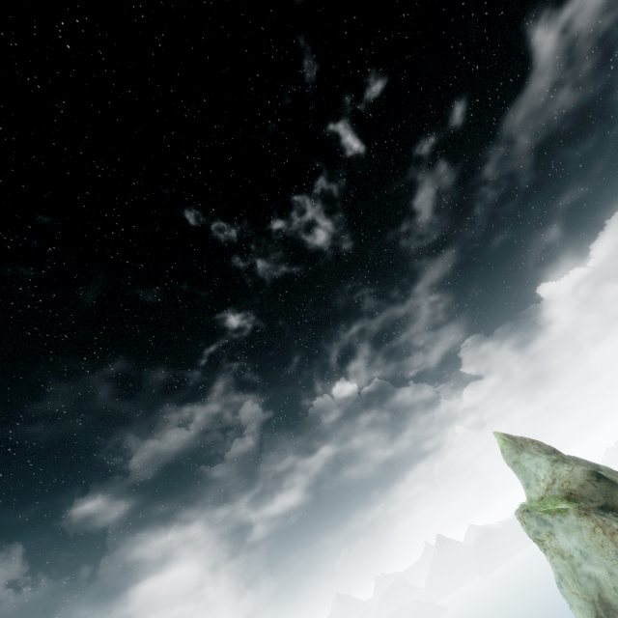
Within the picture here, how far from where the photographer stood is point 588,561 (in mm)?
26141

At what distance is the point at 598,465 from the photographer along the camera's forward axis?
126 feet

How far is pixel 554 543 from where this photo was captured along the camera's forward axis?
28.4 metres

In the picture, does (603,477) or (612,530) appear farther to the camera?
(603,477)

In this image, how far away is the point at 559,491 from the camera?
97.5 feet

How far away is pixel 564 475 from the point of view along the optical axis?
30.0 m

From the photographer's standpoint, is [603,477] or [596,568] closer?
[596,568]

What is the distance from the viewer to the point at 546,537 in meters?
29.0

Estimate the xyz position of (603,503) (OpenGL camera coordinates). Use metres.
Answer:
(26.58, -17.53, -27.84)

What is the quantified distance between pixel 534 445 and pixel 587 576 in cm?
1207

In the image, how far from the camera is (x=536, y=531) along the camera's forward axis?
29656 mm

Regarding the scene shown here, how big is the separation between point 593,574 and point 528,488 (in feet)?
23.8

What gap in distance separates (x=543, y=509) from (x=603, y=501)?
4.88 metres

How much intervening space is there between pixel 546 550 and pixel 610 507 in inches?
273

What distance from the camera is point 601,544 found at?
2595 centimetres

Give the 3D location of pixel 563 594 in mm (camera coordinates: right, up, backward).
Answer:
(22078, -24760, -26812)

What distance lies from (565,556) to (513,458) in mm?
8847

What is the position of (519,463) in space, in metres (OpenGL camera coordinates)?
(22.98, -16.96, -33.81)

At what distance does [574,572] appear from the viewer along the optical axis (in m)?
26.6

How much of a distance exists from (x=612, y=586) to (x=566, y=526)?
423cm
